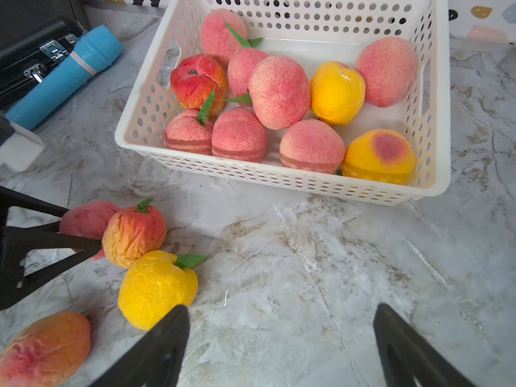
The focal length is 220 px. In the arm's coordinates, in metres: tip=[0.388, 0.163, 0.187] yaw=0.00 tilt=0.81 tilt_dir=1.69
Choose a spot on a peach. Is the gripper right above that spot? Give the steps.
Peach: pixel (386, 63)
Going straight down, the gripper lands at: (299, 290)
Error right in the image ~ 0.105 m
Error up in the image ~ 0.226 m
Image right, in the arm's axes = (cos(yaw), sin(yaw)) = (cos(0.00), sin(0.00)) = (1.000, 0.000)
Image up, in the arm's axes = (-sin(yaw), cos(yaw)) = (0.000, 1.000)
Move = error right * image right + error up * image up = 0.105 * (1.000, 0.000) + 0.226 * (0.000, 1.000) = (0.105, 0.226) m
Target = tip + move = (0.388, 0.163) + (0.105, 0.226) = (0.493, 0.389) m
Distance to move = sqrt(0.105**2 + 0.226**2) = 0.249 m
Lined up (within 0.02 m)? 0.249 >= 0.02, so no
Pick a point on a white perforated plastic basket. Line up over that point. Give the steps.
White perforated plastic basket: pixel (317, 33)
Going straight down, the gripper lands at: (299, 290)
Error right in the image ~ 0.035 m
Error up in the image ~ 0.341 m
Image right, in the arm's axes = (cos(yaw), sin(yaw)) = (cos(0.00), sin(0.00)) = (1.000, 0.000)
Image up, in the arm's axes = (-sin(yaw), cos(yaw)) = (0.000, 1.000)
Move = error right * image right + error up * image up = 0.035 * (1.000, 0.000) + 0.341 * (0.000, 1.000) = (0.035, 0.341) m
Target = tip + move = (0.388, 0.163) + (0.035, 0.341) = (0.423, 0.504) m
Distance to move = sqrt(0.035**2 + 0.341**2) = 0.343 m
Lined up already (within 0.02 m)? 0.343 >= 0.02, so no
